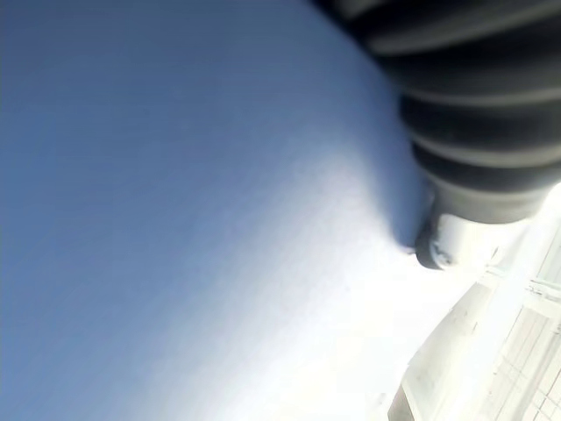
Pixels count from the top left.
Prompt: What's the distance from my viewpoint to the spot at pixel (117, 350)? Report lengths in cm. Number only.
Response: 8.0

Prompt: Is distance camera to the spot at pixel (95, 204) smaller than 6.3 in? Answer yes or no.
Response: Yes

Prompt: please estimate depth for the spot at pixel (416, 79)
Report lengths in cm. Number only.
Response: 7.5

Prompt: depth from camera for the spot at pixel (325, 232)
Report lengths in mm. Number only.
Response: 99

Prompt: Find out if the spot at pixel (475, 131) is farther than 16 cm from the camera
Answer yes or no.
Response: No

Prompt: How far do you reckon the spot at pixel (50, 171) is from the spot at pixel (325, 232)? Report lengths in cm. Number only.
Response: 7.8

